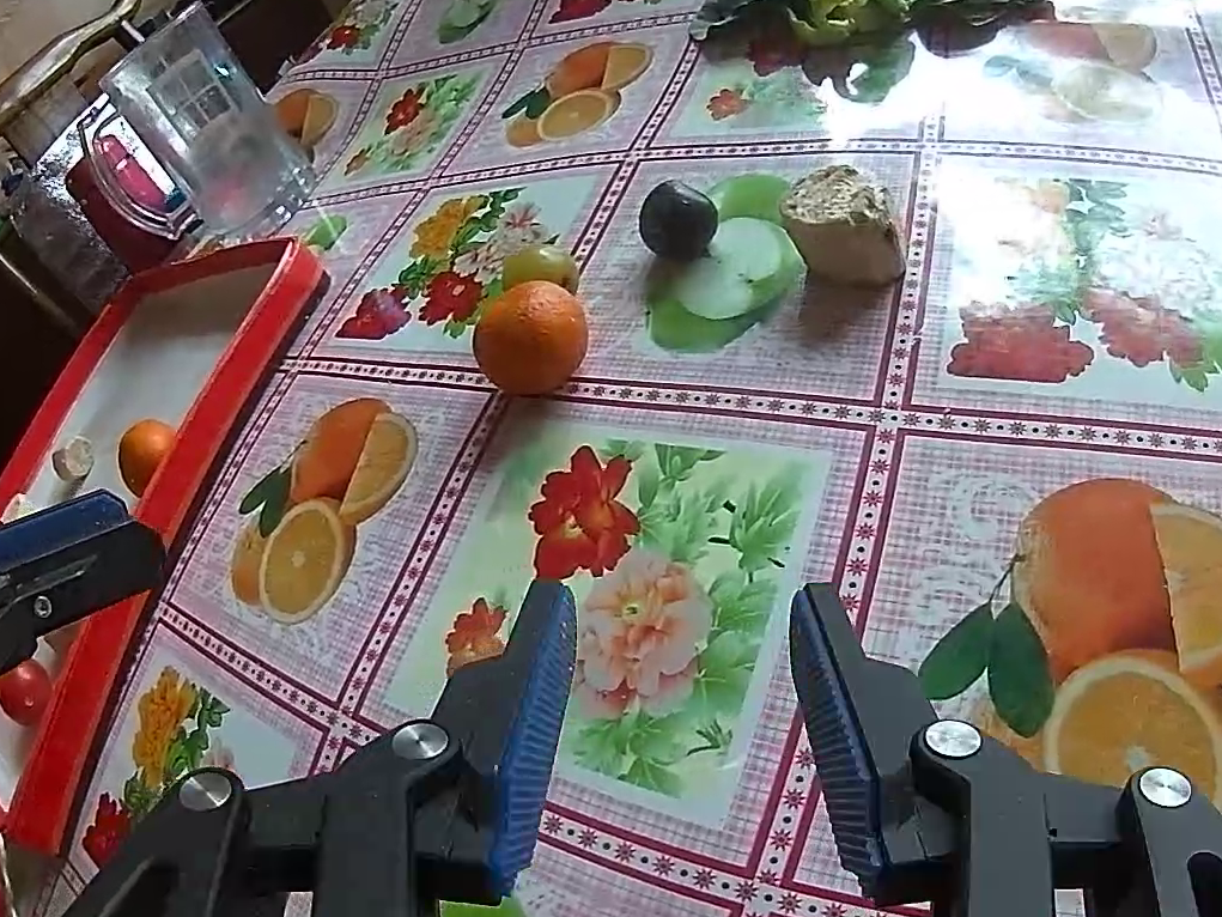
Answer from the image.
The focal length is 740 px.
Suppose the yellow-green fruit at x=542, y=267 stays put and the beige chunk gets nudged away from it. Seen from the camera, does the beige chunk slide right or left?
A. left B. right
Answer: B
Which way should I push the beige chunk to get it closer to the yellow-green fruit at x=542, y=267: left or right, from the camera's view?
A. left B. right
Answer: A
